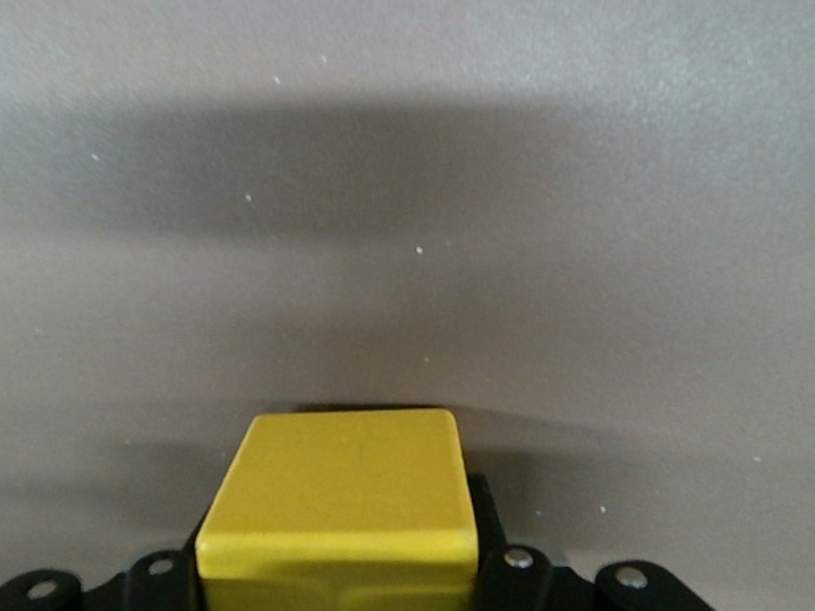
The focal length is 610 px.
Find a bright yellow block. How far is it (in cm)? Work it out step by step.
Position in the image: (337, 538)
Endpoints: (198, 535), (475, 535)
Size in the image = 475 - 198 = 277 px
Real size ≈ 5.2 cm
Distance = focal length · real size / size in the image = 610 · 5.2 / 277 = 11.5 cm
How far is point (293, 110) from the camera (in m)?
0.15
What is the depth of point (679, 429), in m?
0.15
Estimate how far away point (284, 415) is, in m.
0.16
